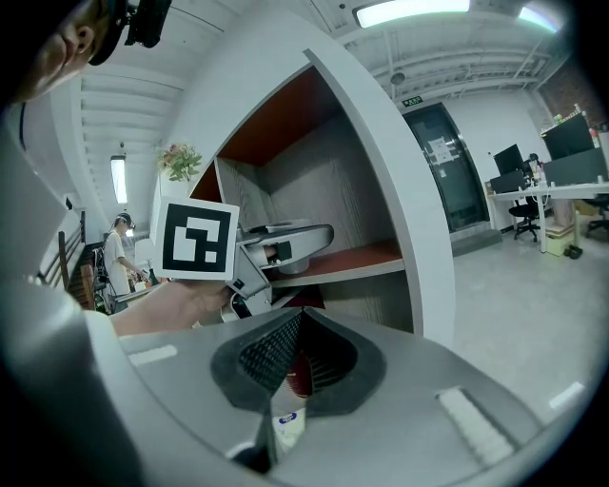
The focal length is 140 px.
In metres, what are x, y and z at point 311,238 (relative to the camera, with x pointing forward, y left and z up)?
(0.174, -0.007, 0.002)

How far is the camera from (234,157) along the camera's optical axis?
27.8 centimetres

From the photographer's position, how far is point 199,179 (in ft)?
0.989

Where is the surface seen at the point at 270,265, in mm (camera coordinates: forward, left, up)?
(153, 38, -28)

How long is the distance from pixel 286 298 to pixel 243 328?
21.4cm

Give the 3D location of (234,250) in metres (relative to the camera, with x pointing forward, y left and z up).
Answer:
(0.114, 0.060, -0.009)

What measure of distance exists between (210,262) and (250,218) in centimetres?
20.6

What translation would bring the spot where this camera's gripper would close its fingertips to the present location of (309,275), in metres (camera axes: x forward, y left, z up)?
(0.077, -0.012, 0.007)

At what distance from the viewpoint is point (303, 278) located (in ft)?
0.602

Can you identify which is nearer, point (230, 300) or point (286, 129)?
point (230, 300)

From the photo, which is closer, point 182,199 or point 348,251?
point 182,199

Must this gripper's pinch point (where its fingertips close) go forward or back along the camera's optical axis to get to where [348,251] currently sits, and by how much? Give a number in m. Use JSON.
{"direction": "forward", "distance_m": 0.150}

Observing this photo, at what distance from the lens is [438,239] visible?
0.197 meters

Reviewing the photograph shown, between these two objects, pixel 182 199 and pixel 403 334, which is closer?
pixel 403 334

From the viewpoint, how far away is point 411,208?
211 mm

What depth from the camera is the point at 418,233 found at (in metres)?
0.212

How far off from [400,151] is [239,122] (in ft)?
1.630

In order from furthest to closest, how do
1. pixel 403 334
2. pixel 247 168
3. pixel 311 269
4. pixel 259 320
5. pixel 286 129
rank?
pixel 247 168 → pixel 286 129 → pixel 311 269 → pixel 259 320 → pixel 403 334

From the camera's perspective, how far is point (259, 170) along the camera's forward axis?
0.351m

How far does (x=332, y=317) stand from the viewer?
89mm

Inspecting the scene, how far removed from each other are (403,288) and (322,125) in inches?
14.80

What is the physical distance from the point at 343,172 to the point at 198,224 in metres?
0.259

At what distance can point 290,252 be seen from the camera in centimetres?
16.0

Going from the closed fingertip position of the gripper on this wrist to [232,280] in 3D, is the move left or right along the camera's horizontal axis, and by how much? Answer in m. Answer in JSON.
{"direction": "left", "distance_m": 0.057}

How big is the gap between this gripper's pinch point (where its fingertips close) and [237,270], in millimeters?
62

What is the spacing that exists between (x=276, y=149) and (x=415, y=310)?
0.392 m

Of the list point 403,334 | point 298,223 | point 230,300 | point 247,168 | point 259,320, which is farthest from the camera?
point 247,168
